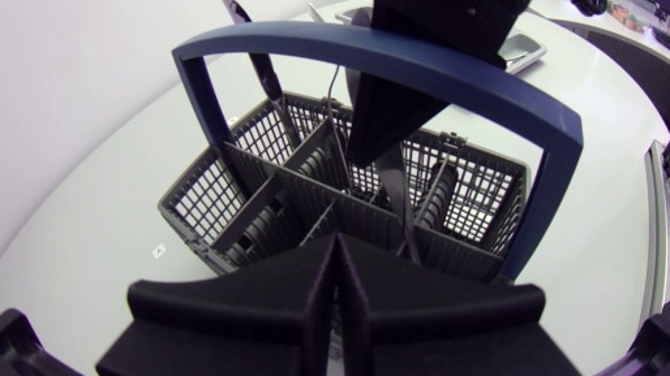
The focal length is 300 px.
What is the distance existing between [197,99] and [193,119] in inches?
13.11

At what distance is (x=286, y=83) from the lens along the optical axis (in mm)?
488

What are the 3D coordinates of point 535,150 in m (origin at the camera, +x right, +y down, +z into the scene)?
(0.260, -0.044, 0.319)

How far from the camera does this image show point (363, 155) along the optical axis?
0.149 m

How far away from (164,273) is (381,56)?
31.8cm

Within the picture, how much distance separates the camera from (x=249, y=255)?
199 millimetres

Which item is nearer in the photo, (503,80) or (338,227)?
(503,80)

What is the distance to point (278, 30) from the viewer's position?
0.353 ft

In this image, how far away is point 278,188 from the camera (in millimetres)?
210

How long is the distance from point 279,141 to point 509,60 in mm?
458

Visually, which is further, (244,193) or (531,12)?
(531,12)

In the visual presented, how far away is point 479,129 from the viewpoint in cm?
35.6

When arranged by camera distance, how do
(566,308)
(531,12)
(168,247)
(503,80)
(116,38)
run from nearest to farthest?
(503,80) → (566,308) → (168,247) → (116,38) → (531,12)

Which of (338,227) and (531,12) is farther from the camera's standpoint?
(531,12)

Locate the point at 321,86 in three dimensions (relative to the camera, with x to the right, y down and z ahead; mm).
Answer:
(-23, -167, 466)

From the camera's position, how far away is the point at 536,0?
72.4cm

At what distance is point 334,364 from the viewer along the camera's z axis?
21.3 cm

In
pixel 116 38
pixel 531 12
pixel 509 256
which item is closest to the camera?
pixel 509 256

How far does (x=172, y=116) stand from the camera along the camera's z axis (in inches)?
19.06

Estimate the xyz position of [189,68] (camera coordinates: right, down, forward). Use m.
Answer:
(-0.092, -0.074, 0.159)

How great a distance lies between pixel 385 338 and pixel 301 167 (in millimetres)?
191

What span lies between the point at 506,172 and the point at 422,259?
0.083 m

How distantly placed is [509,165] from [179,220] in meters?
0.231
